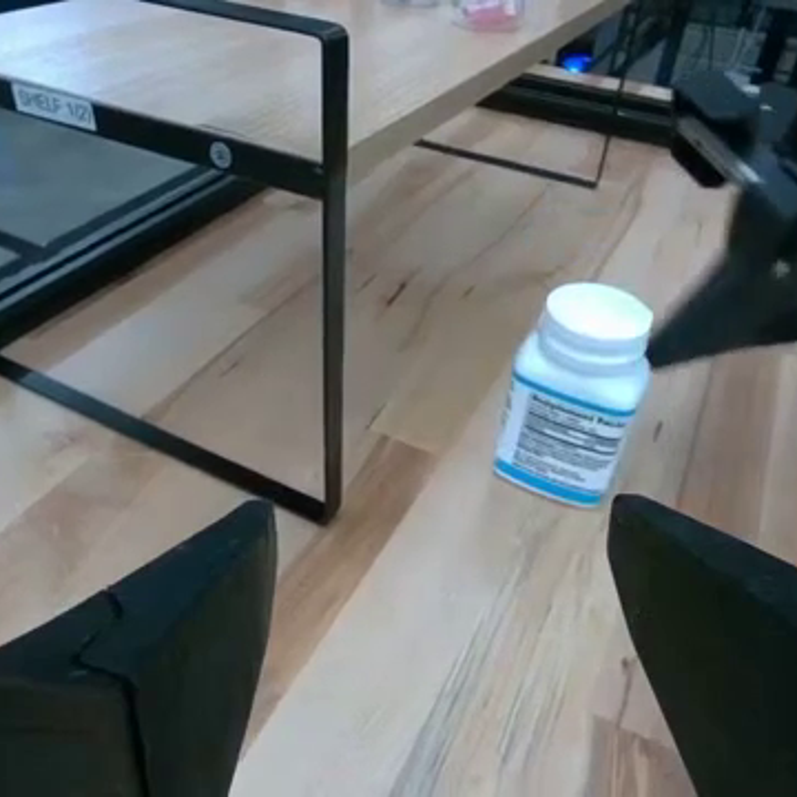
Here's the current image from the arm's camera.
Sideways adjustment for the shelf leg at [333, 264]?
Left by 2.4 centimetres.
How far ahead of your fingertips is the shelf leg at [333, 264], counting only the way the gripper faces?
12.9 centimetres.
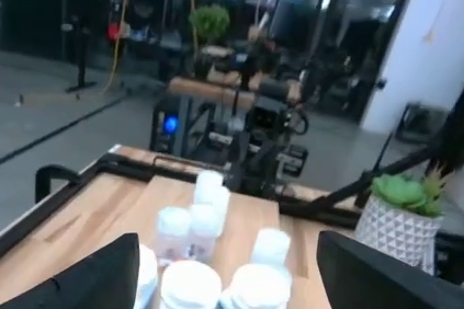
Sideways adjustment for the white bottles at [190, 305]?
Left by 1.4 centimetres.
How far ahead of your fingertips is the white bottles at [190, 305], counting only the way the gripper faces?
9.1 centimetres.
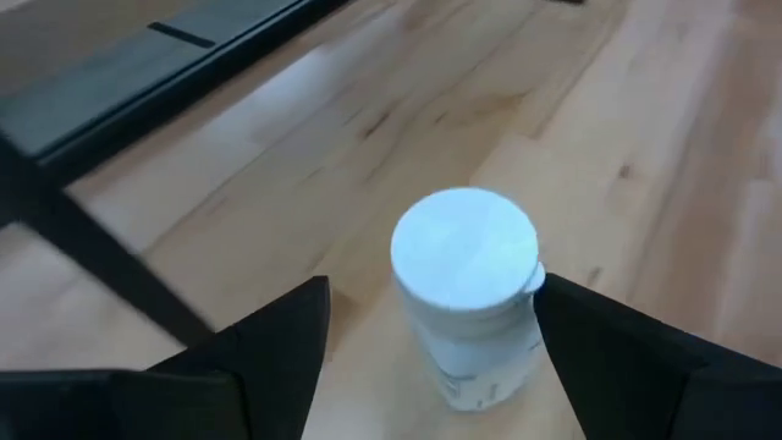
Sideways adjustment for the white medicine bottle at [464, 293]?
Right by 0.7 centimetres.
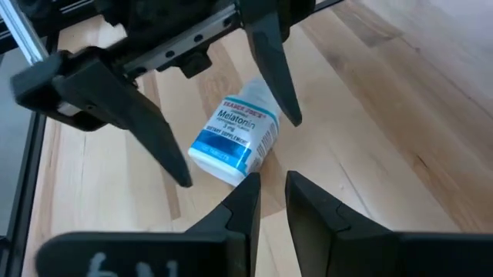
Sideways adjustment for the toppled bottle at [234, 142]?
Left by 2.3 centimetres.
